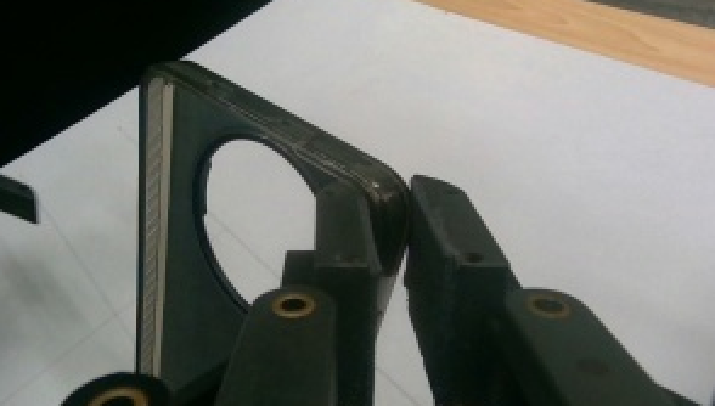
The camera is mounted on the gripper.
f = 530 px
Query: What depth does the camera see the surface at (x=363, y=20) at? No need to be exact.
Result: Around 529 millimeters.
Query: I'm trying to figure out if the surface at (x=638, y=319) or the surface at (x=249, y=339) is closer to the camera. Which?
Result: Looks like the surface at (x=249, y=339).
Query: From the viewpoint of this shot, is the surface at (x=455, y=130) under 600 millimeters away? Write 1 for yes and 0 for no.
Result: 1
